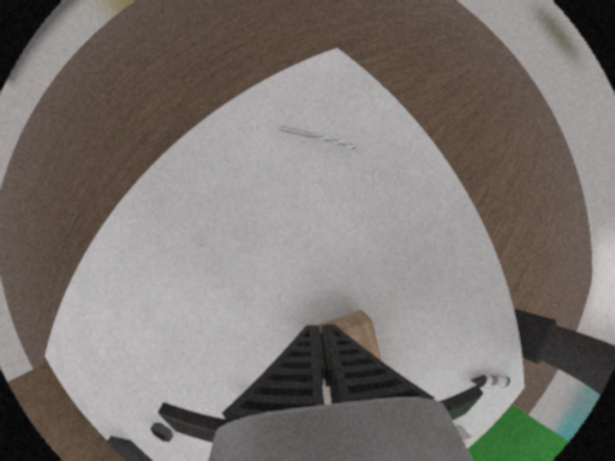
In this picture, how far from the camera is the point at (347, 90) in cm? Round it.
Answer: Estimated at 16 cm.
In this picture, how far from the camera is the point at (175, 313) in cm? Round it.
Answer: Estimated at 14 cm.
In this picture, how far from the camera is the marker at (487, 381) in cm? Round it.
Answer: Estimated at 14 cm.
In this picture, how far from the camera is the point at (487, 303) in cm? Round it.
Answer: Estimated at 16 cm.
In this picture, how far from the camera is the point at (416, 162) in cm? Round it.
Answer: Estimated at 16 cm.
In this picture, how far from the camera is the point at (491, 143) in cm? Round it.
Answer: Estimated at 97 cm.
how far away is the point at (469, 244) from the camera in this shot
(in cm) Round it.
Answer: 16 cm.
